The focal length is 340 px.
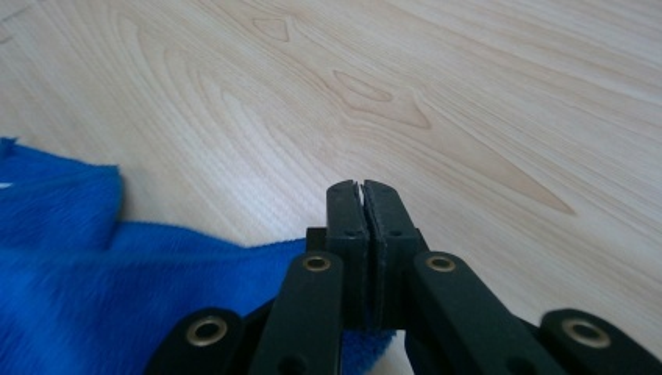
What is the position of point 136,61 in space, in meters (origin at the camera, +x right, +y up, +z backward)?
(-0.116, 0.075, -0.201)

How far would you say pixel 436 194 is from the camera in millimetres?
151

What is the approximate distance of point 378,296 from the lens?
7.9 centimetres

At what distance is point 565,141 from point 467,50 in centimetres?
7.1

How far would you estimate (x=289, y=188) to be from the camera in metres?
0.157

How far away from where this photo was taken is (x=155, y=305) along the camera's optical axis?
0.338ft

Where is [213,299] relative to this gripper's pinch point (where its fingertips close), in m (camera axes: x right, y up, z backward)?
(-0.048, -0.031, 0.000)

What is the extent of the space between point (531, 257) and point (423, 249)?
83mm

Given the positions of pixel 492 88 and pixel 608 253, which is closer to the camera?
pixel 608 253

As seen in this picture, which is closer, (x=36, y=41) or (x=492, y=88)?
(x=492, y=88)

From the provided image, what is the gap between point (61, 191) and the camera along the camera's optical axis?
14.1 cm

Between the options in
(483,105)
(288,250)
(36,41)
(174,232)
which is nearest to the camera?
(288,250)

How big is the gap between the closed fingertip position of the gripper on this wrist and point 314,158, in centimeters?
5.7

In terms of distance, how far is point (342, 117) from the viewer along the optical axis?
173 mm

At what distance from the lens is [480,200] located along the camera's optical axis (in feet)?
0.486

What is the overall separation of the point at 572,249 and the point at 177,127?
7.53 inches

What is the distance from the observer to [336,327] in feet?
0.174

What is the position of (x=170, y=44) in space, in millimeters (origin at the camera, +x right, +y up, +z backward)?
(-97, 87, -205)

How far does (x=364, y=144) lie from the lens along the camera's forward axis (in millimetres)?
165

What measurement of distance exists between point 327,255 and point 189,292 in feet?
0.199

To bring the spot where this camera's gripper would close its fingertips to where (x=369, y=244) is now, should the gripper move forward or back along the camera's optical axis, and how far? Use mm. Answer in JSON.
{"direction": "back", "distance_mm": 27}

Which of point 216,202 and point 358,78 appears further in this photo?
point 358,78

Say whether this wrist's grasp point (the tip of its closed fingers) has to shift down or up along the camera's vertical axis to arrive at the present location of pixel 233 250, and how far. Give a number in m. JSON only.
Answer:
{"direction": "down", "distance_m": 0.018}

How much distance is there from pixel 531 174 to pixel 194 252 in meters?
0.147

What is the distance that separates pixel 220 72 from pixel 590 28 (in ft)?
0.689

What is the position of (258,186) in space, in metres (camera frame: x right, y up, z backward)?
(-0.033, 0.000, -0.158)

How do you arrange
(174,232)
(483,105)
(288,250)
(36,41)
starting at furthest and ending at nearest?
(36,41)
(483,105)
(174,232)
(288,250)
